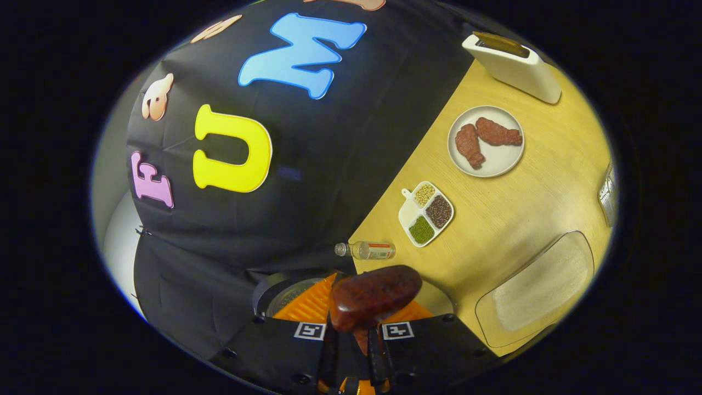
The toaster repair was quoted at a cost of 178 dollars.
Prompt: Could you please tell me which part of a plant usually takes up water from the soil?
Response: The roots

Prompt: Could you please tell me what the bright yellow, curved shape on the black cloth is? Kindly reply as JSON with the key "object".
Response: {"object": "letter U"}

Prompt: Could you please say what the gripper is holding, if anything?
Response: A dark reddish-brown, rounded object

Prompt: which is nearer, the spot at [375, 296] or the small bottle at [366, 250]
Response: The spot at [375, 296], I think.

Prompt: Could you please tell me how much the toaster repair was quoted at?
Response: The toaster repair was quoted at 178 dollars.

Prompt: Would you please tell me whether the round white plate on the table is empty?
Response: No, the round white plate has two reddish-brown pieces of food on it.

